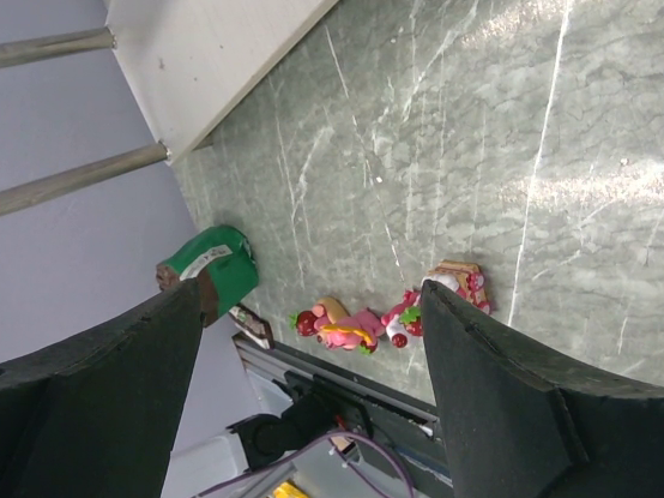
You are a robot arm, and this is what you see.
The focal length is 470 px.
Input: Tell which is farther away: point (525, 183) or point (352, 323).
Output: point (352, 323)
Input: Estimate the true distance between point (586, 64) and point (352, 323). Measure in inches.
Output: approx. 13.0 inches
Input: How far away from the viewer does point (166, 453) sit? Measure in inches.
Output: approx. 4.7 inches
